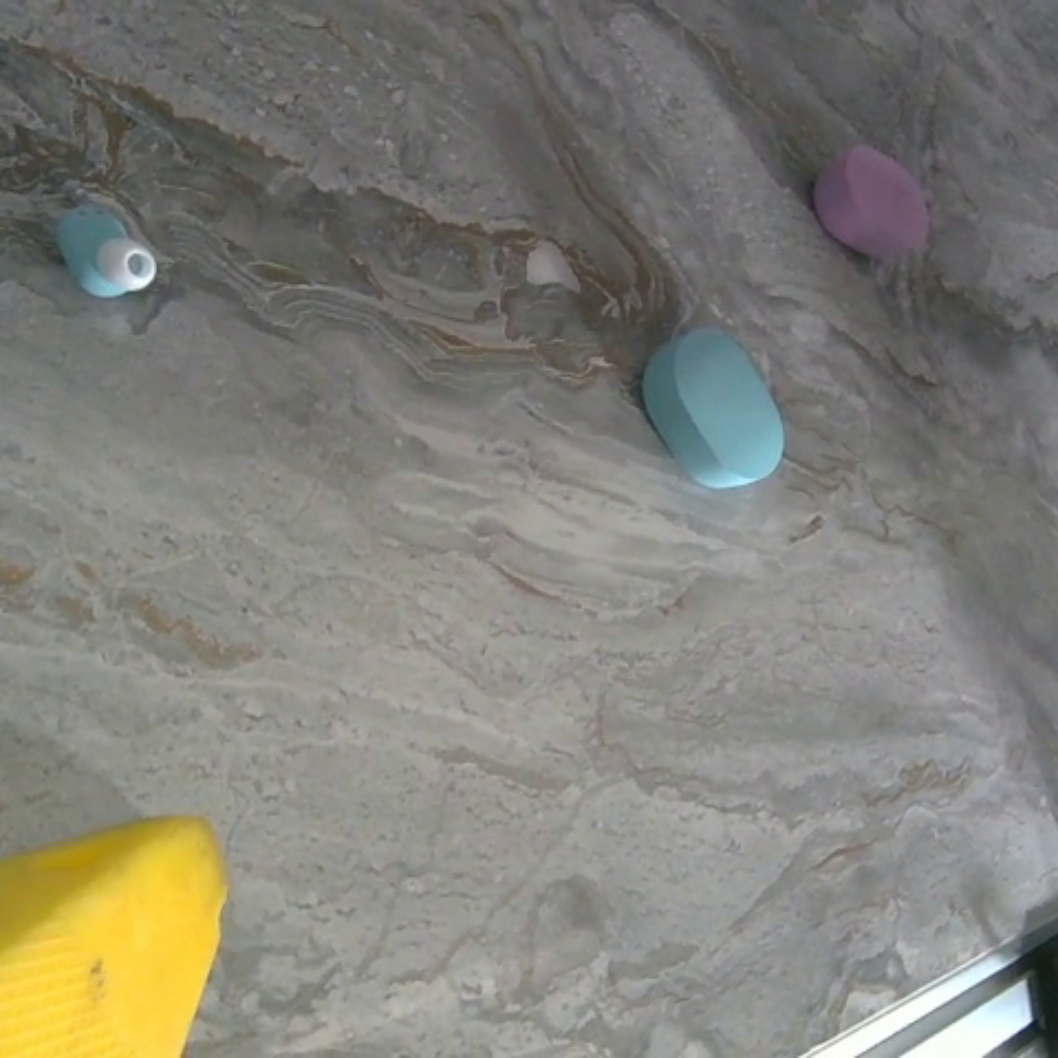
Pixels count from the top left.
To stretch a string straight from the camera to one object, which needs the longer string, the tiny pale earbud at <552, 267> or the light blue earbud at <102, 250>?
Answer: the tiny pale earbud
In a frame centered on the tiny pale earbud at <552, 267> with image x pointing right, is the x coordinate of the light blue earbud at <102, 250> negative or positive?
Answer: negative
From the camera's view, the tiny pale earbud at <552, 267> is not on which side of the light blue earbud at <102, 250>: left or right?
Answer: left
With the least rotation, the arm should get the closed blue oval charging case at <715, 406> off the edge of the image. Should the camera yaw right or left?
Answer: left
